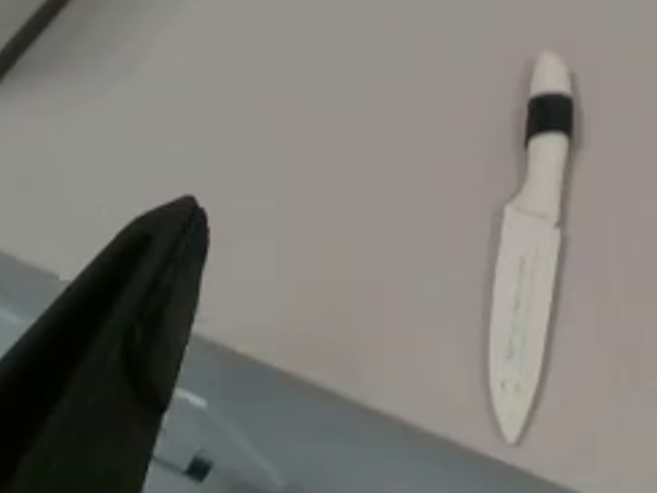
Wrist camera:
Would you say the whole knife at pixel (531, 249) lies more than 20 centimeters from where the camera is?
Yes
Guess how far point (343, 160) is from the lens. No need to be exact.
Around 43 centimeters
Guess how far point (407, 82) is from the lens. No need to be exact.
Around 44 centimeters
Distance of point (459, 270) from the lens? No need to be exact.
Around 39 centimeters
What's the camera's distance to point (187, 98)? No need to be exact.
Around 47 centimeters
